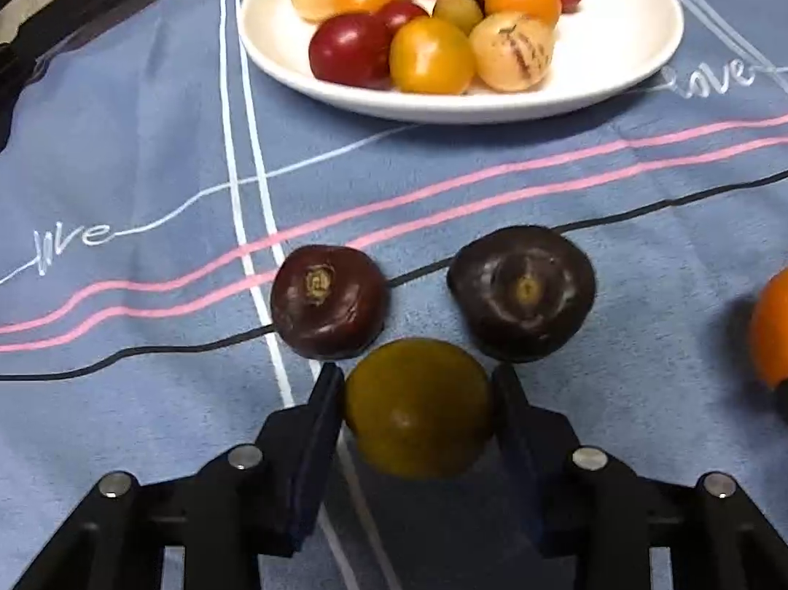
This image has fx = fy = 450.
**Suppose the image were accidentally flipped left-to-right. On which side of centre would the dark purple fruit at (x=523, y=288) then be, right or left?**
left

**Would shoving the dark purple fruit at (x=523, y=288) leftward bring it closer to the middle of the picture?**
yes

